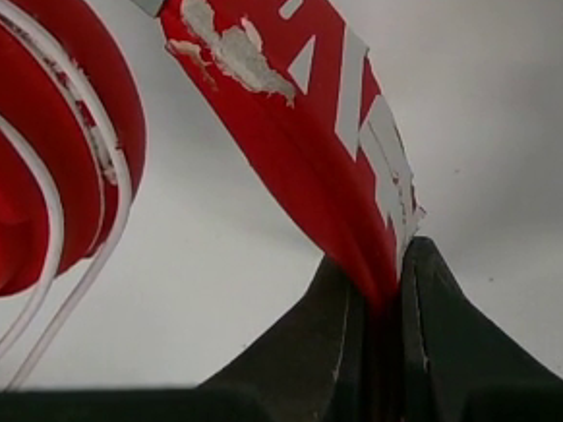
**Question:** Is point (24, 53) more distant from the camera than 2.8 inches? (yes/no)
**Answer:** Yes.

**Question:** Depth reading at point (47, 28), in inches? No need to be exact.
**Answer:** 6 inches.

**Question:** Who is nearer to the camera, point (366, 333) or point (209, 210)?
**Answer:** Point (366, 333).

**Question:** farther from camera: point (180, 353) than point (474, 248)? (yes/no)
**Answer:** Yes.

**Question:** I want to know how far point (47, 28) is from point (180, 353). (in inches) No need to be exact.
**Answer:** 11 inches.

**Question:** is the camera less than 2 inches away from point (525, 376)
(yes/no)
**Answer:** No.

